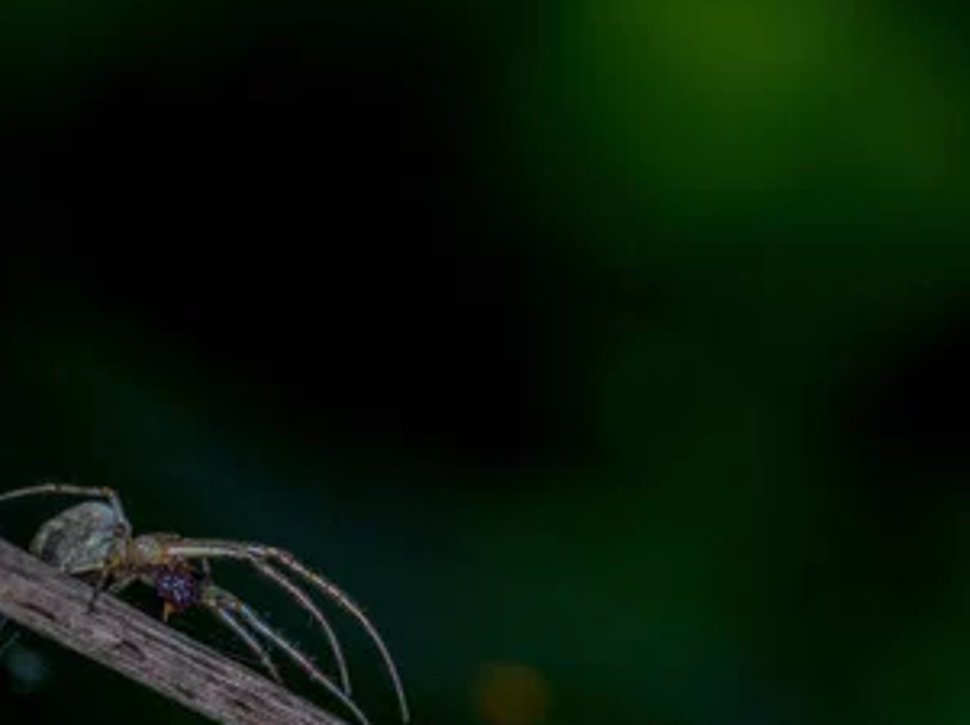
- How much distance separates the camera from the spider (inches)? Roughly is fine.
= 3
- Say the depth of the spot at pixel 307,533. Report lengths in inches. Roughly is fine.
= 4
- How far back from the lens is the spot at pixel 533,365 (inches)? Roughly is fine.
= 3
